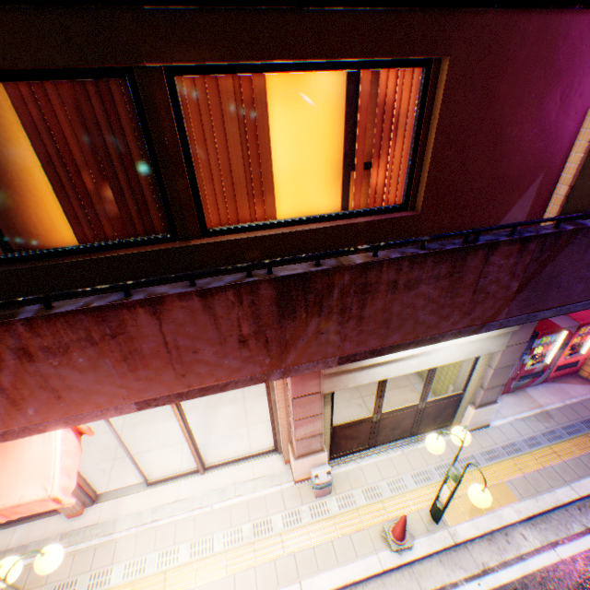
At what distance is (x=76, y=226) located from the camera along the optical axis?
3332mm

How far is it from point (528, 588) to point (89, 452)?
886 centimetres

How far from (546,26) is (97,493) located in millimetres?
10081

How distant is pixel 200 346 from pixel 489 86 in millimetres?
4144

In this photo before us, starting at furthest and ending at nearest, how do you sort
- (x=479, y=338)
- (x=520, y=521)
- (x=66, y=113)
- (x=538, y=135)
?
(x=520, y=521) → (x=479, y=338) → (x=538, y=135) → (x=66, y=113)

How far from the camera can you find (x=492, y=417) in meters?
7.12

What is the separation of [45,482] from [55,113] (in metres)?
4.19

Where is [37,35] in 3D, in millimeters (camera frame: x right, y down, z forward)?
(-1977, -1991, 2264)

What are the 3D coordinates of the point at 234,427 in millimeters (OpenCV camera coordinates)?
(-1472, 3225, 7191)

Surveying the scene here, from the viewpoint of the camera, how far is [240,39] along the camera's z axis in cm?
257

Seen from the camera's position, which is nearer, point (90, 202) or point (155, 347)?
point (155, 347)

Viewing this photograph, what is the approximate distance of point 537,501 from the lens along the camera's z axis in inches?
221

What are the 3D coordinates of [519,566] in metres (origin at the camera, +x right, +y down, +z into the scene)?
(3.83, 4.63, 5.03)

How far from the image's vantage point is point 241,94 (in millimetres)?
3080

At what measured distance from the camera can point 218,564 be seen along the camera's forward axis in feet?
16.6

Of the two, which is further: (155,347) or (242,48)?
(242,48)

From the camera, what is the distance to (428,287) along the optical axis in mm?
2846

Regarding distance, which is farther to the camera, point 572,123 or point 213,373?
point 572,123

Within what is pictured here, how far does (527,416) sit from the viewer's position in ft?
23.3

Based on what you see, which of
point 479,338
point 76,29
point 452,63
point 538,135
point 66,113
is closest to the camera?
point 76,29

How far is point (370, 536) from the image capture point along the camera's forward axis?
17.4 feet

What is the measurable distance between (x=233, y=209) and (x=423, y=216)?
8.26 ft

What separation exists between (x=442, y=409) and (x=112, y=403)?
640 centimetres
